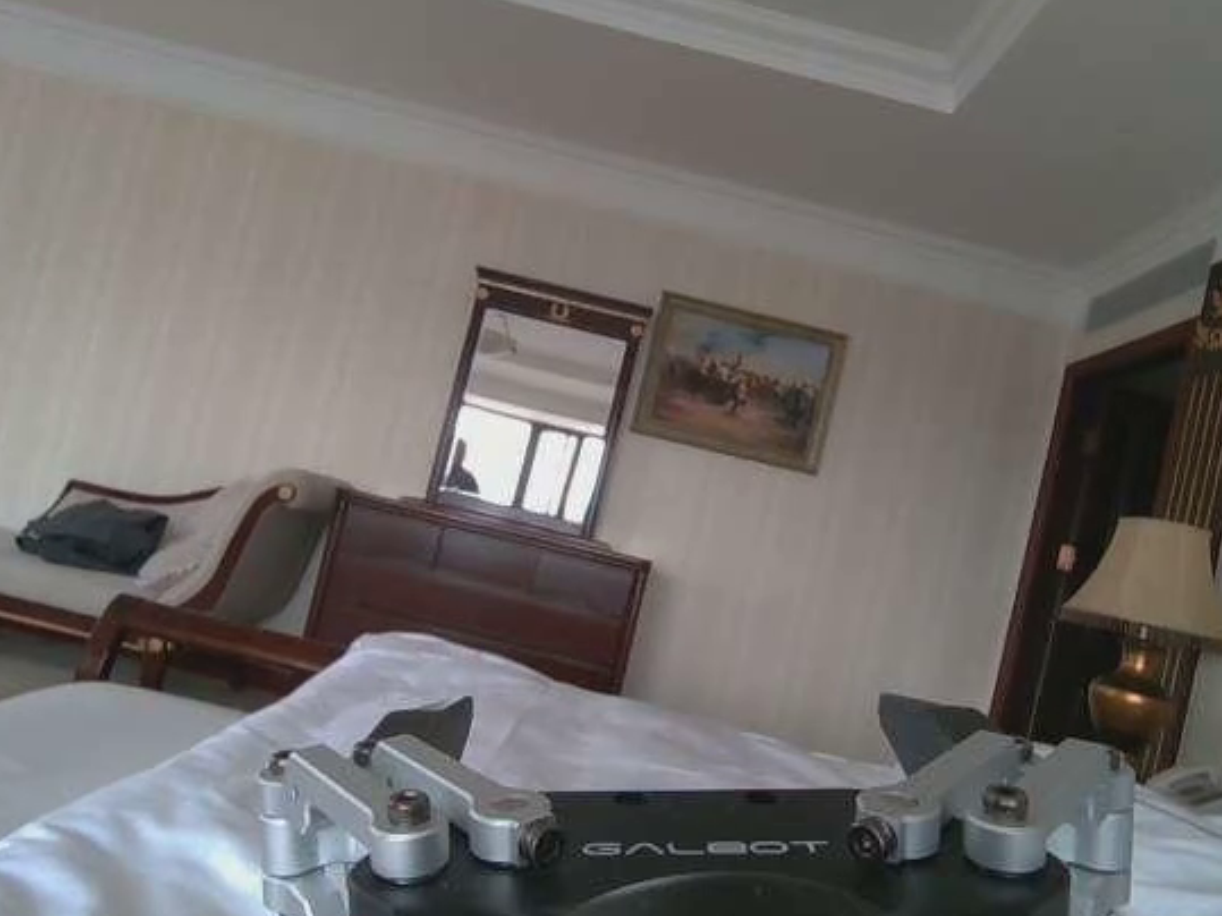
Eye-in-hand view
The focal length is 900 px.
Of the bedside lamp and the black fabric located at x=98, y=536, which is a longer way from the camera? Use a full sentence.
Between the bedside lamp and the black fabric located at x=98, y=536, the more distant from the lens is the black fabric.
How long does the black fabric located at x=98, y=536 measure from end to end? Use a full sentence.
The overall length of the black fabric located at x=98, y=536 works out to 0.43 m.
